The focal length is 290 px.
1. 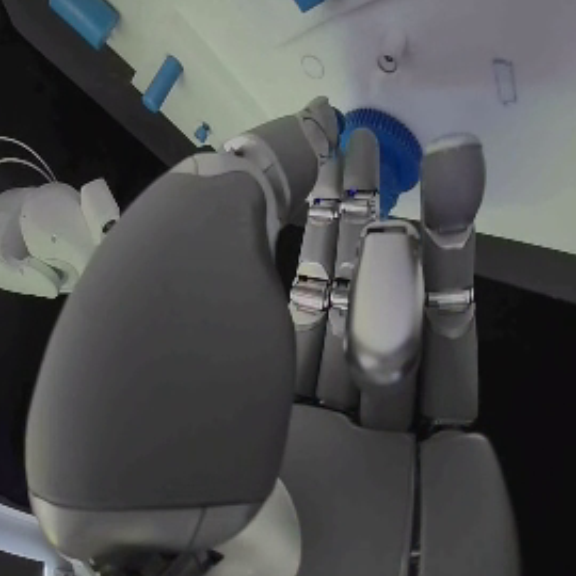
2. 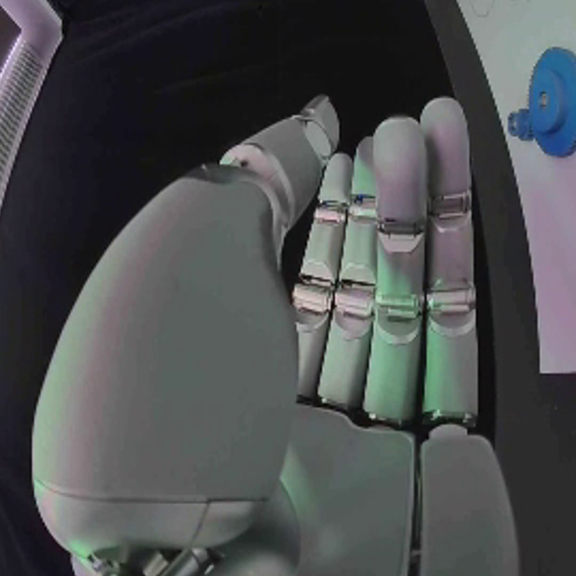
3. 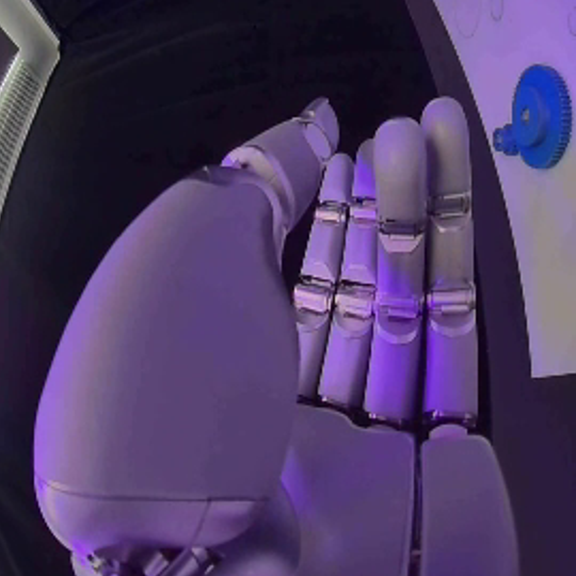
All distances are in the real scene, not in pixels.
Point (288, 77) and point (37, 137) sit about 128.2 centimeters from each other.
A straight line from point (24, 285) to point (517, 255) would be 134.5 centimeters long.
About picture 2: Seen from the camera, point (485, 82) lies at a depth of 24.4 centimeters.
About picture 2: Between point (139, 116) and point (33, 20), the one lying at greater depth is point (33, 20).
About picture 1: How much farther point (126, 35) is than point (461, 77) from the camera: 9.5 centimeters.
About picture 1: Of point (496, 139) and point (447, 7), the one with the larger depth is point (496, 139).
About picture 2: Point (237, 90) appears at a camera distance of 77.0 centimeters.
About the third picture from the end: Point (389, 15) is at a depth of 9.7 centimeters.
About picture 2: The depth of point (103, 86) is 91.9 centimeters.
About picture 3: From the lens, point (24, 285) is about 81.9 centimeters away.
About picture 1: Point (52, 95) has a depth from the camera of 46.4 centimeters.
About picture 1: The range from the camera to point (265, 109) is 20.9 centimeters.
